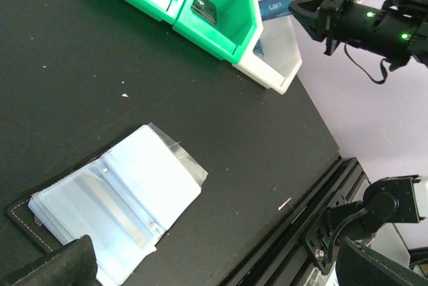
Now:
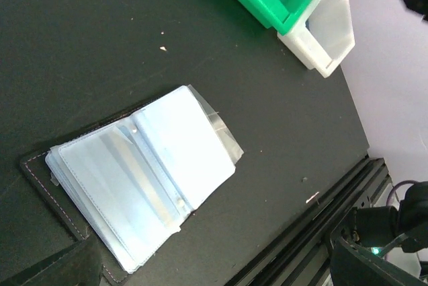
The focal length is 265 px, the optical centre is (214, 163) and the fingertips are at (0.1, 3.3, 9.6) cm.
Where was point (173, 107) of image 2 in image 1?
[137, 144]
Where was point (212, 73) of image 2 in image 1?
[172, 108]
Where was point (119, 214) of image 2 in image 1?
[97, 242]
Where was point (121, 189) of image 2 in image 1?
[97, 221]
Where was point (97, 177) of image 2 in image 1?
[74, 214]
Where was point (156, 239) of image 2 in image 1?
[133, 260]
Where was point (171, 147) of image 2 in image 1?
[139, 178]
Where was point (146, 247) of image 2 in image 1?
[125, 268]
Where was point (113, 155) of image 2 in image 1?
[87, 193]
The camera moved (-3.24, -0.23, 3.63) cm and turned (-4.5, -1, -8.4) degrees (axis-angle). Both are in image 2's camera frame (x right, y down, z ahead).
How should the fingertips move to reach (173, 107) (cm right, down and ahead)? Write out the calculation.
Same point in image 1: (137, 144)
Lens distortion: small
Without the rotation = (137, 144) rotated by (4.5, 1, 8.4) degrees = (146, 112)
Disparity in x = 146 − 173 = -27 px
Pixels from centre = 146 − 214 = -68 px
Depth = (focal length × move right − pixels from centre × move ahead) / disparity = (265 × (-3.24) − (-68) × 3.63) / (-27) = (-858.6 − (-246.84)) / (-27) = -611.76 / (-27) = 22.7 cm
Right of the camera = (x − centre x) × depth / focal length = (173 − 214) × 22.7 / 265 = -3.5 cm
Down from the camera = (y − centre y) × depth / focal length = (107 − 163) × 22.7 / 265 = -4.8 cm
From the fingertips = (right, down, depth) − fingertips = (-3.5, -4.8, 22.7) − (0.1, 3.3, 9.6) = (-3.6, -8.1, 13.1) cm
Would closing now pinch that exact spot? no
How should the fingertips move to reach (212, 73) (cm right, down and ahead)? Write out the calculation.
Same point in image 1: (172, 108)
Lens distortion: small
Without the rotation = (172, 108) rotated by (4.5, 1, 8.4) degrees = (186, 81)
Disparity in x = 186 − 212 = -26 px
Pixels from centre = 186 − 214 = -28 px
Depth = (focal length × move right − pixels from centre × move ahead) / disparity = (265 × (-3.24) − (-28) × 3.63) / (-26) = (-858.6 − (-101.64)) / (-26) = -756.96 / (-26) = 29.1 cm
Right of the camera = (x − centre x) × depth / focal length = (212 − 214) × 29.1 / 265 = -0.2 cm
Down from the camera = (y − centre y) × depth / focal length = (73 − 163) × 29.1 / 265 = -9.9 cm
From the fingertips = (right, down, depth) − fingertips = (-0.2, -9.9, 29.1) − (0.1, 3.3, 9.6) = (-0.3, -13.2, 19.5) cm
Would closing now pinch that exact spot? no
